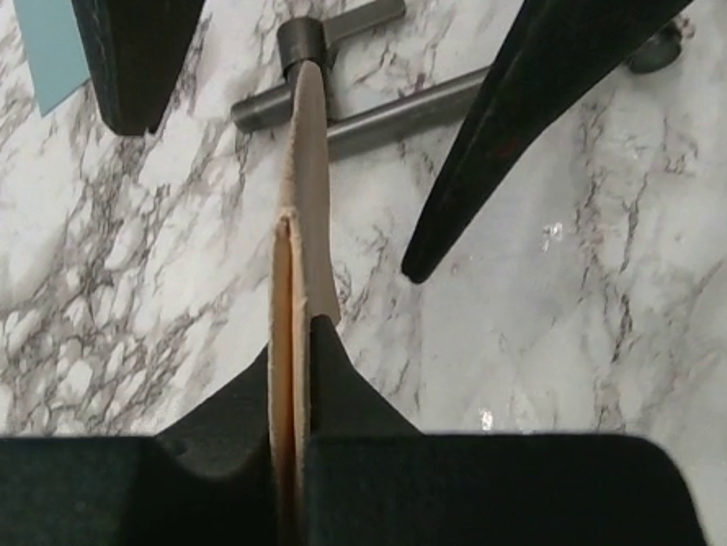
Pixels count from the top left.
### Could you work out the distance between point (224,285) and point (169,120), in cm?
12.9

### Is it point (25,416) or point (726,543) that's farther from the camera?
point (25,416)

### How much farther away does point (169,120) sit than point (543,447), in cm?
38.8

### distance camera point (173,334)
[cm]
38.4

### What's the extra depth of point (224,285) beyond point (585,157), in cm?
6.7

